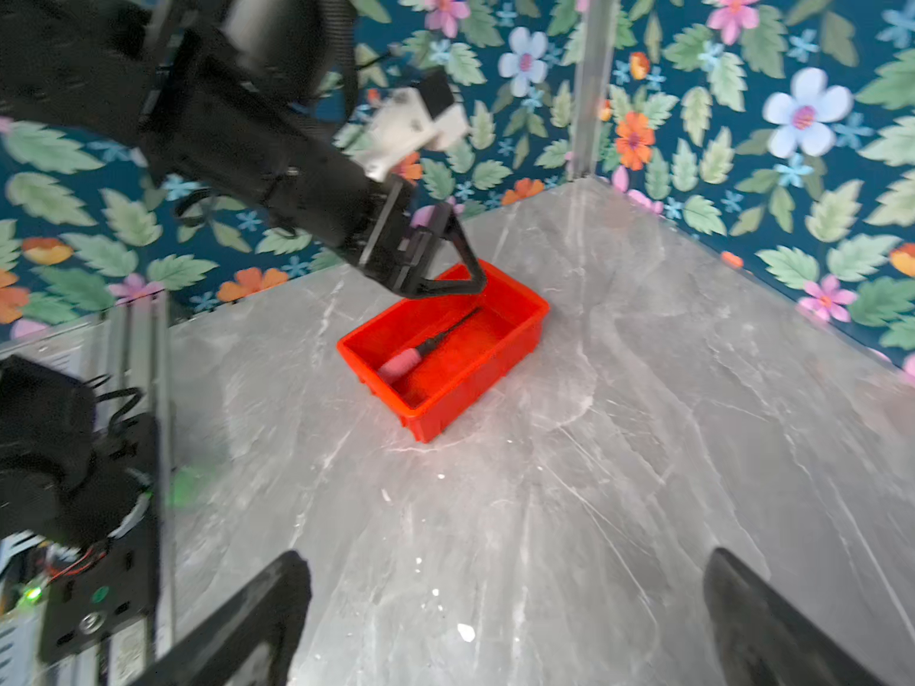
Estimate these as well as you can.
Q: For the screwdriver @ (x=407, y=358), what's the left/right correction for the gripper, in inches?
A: 3.8 inches to the left
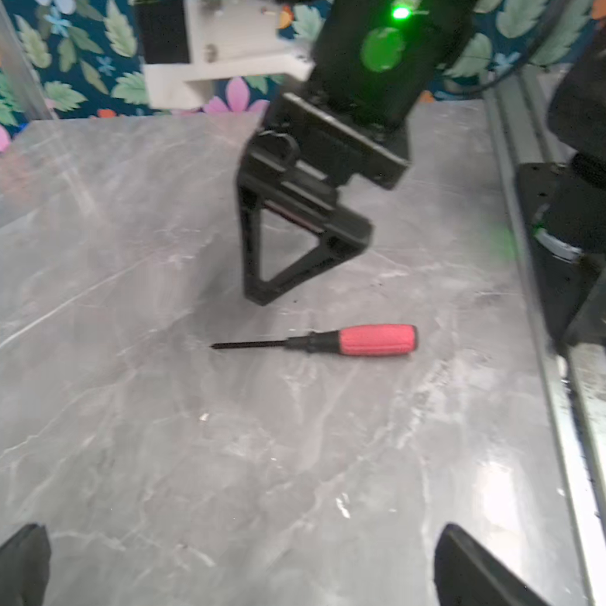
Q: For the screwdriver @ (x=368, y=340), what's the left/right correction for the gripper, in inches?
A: 3.6 inches to the right
